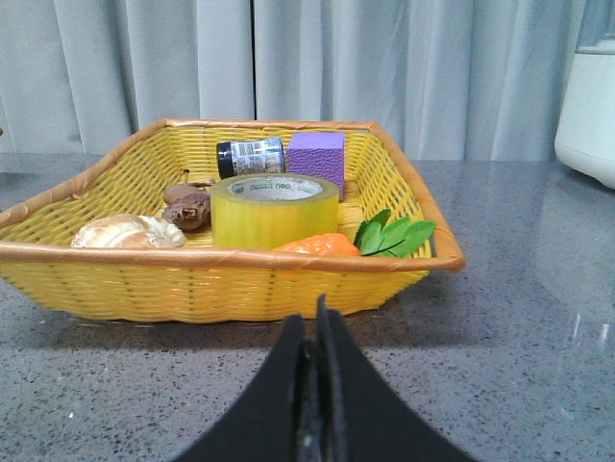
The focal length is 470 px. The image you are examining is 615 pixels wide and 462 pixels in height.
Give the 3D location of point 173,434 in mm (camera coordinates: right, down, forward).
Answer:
(-62, 101, 226)

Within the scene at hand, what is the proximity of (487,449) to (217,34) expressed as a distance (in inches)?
25.63

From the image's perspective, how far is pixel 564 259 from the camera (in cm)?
41.4

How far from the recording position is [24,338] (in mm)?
297

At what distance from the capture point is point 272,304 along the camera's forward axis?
0.967ft

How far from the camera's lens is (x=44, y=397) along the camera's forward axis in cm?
24.8

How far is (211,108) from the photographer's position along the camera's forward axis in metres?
0.747

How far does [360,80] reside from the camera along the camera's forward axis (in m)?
0.723

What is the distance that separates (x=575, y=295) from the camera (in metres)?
0.354

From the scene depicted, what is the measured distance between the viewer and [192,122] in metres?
0.607

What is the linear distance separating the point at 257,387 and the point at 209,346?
22.4 centimetres

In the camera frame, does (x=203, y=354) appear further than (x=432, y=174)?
No

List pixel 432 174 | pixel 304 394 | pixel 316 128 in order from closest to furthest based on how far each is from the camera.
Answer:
pixel 304 394 < pixel 316 128 < pixel 432 174

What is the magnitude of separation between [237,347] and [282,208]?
11.3 centimetres

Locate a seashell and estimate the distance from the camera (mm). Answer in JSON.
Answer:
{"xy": [126, 232], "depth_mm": 305}

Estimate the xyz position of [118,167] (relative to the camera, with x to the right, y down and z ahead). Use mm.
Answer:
(-187, -52, 479)

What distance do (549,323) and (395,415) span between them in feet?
0.959

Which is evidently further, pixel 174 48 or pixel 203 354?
pixel 174 48
